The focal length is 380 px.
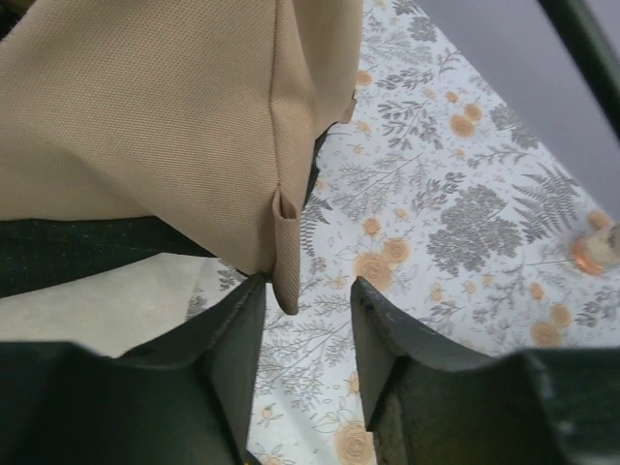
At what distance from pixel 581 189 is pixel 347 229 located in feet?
1.265

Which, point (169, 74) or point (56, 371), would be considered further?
point (169, 74)

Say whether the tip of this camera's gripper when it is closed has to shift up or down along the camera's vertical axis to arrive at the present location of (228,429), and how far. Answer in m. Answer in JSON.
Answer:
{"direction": "down", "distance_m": 0.024}

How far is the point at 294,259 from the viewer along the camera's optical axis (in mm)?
136

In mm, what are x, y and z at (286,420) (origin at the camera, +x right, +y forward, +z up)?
(-23, 337, -166)

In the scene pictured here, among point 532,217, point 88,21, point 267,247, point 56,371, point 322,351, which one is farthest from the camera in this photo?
point 532,217

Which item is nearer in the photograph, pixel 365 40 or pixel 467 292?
pixel 467 292

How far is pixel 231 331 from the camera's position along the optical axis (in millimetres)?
89

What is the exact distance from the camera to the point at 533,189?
52.7cm

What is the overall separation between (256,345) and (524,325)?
1.365ft

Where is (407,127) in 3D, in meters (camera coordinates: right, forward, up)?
(0.132, 0.518, 0.149)

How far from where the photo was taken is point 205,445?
0.233 ft

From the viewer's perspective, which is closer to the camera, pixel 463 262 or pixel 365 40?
pixel 463 262

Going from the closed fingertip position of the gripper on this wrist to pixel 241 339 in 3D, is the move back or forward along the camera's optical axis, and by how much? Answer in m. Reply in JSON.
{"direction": "back", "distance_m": 0.052}

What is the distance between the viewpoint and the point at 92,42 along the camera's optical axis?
110 mm

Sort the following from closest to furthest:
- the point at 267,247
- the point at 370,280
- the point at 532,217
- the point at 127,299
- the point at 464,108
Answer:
the point at 267,247 < the point at 127,299 < the point at 370,280 < the point at 532,217 < the point at 464,108

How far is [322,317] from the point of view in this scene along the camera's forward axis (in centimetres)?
38.3

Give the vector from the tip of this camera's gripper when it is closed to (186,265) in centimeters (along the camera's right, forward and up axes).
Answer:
(-9.2, 13.4, -0.3)

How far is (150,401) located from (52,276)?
0.703ft

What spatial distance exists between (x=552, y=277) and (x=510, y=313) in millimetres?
90

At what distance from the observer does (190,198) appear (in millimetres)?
132

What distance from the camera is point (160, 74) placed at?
0.381 feet

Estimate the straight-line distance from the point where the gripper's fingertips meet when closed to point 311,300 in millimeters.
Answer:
243

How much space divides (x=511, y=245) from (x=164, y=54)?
477 millimetres

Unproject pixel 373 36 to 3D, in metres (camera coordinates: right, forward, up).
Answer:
(0.096, 0.581, 0.310)

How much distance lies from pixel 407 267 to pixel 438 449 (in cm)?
38.3

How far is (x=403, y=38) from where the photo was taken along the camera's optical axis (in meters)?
0.596
